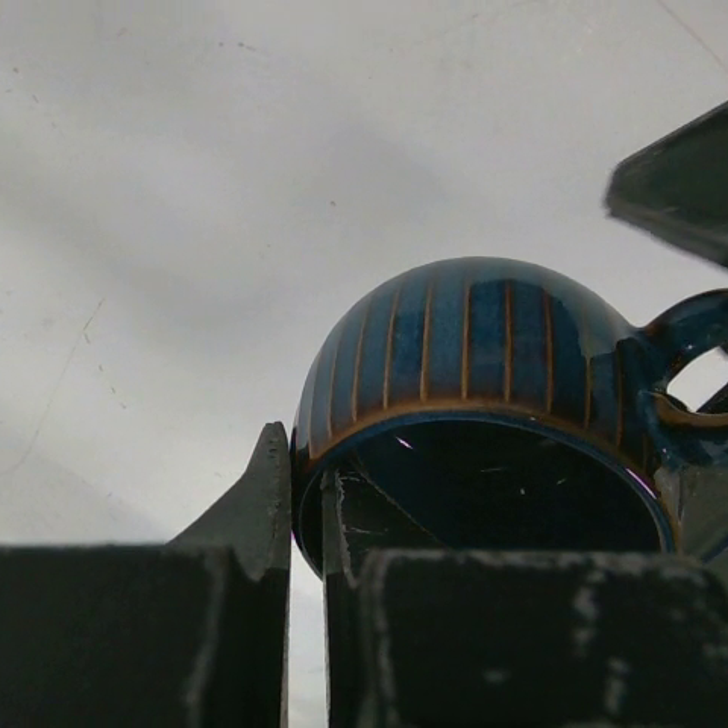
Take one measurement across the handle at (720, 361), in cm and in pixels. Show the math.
Actual size ≈ 3.0 cm
Endpoints: (720, 290), (720, 464)
Apparent size = 464 - 290 = 174 px
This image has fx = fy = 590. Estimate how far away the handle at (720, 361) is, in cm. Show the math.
Distance = focal length · actual size / apparent size = 590 · 3.0 / 174 = 10.2 cm
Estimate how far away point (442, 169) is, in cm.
29.4
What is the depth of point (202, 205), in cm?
31.1
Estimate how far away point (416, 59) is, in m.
0.276
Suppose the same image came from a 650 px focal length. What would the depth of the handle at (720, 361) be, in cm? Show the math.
Distance = focal length · actual size / apparent size = 650 · 3.0 / 174 = 11.2 cm
